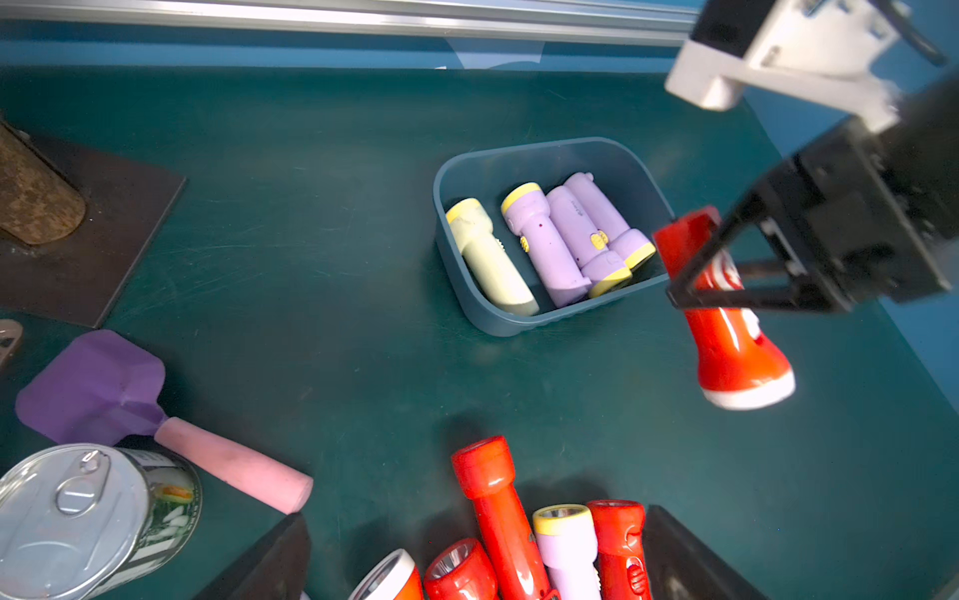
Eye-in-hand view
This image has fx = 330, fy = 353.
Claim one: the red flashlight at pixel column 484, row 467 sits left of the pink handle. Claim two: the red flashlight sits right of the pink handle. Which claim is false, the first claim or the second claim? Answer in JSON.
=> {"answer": "the first claim"}
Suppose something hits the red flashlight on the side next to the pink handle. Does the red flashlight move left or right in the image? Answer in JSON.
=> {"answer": "right"}
